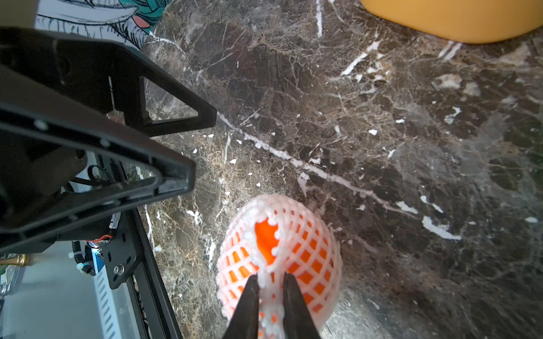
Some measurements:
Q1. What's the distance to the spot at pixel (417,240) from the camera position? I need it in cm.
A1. Approximately 13.2 cm

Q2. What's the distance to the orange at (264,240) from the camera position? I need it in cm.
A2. Approximately 10.0 cm

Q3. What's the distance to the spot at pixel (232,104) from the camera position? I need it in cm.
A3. Approximately 24.3 cm

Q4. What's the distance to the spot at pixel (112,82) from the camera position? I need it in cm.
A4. Approximately 14.1 cm

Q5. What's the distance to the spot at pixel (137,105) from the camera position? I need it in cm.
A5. Approximately 15.2 cm

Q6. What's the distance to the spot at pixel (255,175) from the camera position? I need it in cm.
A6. Approximately 20.6 cm

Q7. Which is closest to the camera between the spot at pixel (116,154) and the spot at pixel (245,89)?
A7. The spot at pixel (116,154)

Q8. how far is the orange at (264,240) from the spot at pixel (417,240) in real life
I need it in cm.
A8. Approximately 11.1 cm

